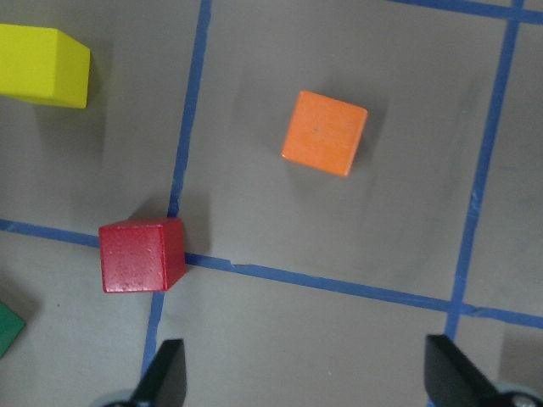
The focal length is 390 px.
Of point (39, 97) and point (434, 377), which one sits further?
point (39, 97)

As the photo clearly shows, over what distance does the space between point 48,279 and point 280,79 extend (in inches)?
10.37

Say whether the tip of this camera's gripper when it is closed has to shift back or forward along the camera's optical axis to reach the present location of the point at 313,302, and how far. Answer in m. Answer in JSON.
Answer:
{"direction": "forward", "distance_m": 0.172}

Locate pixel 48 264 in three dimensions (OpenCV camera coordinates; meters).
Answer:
(-0.195, 0.052, 0.343)

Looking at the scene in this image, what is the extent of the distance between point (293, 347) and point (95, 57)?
0.295m

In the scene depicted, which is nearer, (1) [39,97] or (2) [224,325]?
(1) [39,97]

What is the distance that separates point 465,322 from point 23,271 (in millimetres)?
382

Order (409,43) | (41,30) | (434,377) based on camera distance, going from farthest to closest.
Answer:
(409,43), (41,30), (434,377)

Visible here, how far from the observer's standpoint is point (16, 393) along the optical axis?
13.93 inches

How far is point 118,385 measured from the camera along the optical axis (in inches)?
13.69

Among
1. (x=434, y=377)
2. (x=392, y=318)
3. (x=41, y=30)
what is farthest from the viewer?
(x=392, y=318)

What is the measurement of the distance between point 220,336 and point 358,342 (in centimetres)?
11.8

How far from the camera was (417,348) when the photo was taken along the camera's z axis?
0.331 metres

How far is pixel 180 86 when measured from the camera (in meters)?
0.323

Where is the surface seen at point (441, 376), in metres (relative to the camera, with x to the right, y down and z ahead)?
(0.056, 0.057, 0.131)

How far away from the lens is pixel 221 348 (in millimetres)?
340

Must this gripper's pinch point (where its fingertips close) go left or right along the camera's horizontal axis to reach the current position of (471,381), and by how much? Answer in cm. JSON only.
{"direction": "right", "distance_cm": 4.5}

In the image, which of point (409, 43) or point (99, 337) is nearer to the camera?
point (409, 43)

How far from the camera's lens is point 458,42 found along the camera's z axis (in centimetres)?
30.7

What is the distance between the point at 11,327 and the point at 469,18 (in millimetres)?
452

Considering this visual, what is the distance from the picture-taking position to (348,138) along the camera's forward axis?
27.3 centimetres

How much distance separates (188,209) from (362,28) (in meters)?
0.203

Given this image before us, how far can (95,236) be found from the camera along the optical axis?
337 millimetres

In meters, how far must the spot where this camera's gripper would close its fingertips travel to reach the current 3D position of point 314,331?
0.183

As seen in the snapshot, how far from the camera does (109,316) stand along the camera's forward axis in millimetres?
343

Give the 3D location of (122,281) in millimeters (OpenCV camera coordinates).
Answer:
(-109, 55, 286)

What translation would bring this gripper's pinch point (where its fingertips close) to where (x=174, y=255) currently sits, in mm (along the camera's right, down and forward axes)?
(-88, -18, 144)
